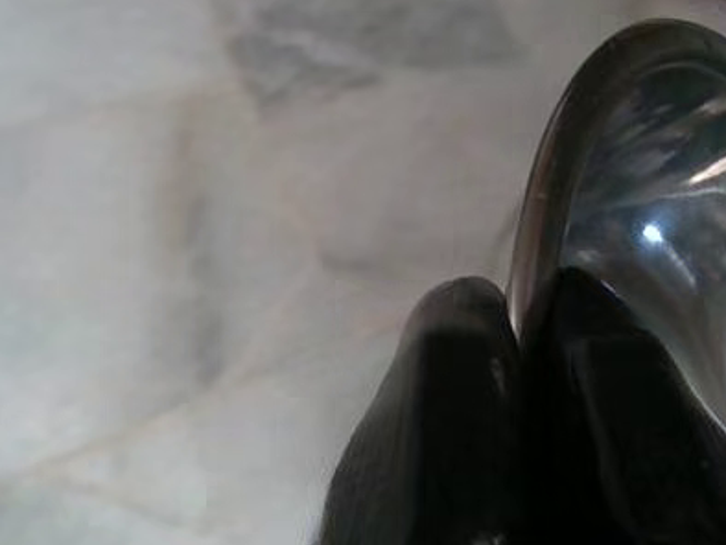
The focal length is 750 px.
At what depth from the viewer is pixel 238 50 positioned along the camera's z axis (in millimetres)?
698

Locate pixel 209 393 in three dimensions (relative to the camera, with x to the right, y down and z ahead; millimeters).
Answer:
(-129, 103, 661)

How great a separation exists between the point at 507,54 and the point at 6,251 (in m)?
0.487

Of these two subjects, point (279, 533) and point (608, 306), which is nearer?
point (608, 306)

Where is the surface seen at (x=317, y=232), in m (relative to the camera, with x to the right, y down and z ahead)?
(-0.038, -0.035, 0.672)

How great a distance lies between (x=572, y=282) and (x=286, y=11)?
68.0cm

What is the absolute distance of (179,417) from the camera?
0.659m

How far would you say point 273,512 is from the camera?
2.154 feet

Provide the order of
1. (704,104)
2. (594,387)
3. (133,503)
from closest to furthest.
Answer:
(594,387) < (704,104) < (133,503)

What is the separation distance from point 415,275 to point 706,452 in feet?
2.012

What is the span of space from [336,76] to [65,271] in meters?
0.290

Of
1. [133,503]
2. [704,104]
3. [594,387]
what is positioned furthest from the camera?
[133,503]

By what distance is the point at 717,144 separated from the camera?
15.9 cm

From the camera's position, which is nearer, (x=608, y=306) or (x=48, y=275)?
(x=608, y=306)

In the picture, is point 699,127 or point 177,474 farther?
point 177,474

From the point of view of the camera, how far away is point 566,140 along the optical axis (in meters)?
0.096

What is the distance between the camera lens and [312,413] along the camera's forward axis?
2.177 feet

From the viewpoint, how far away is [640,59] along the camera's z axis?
0.387 ft

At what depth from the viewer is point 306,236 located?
671 mm

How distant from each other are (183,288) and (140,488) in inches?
6.69

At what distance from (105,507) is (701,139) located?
613 millimetres

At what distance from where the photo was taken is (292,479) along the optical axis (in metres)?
0.659

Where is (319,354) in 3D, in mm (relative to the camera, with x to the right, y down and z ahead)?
(-36, 72, 666)
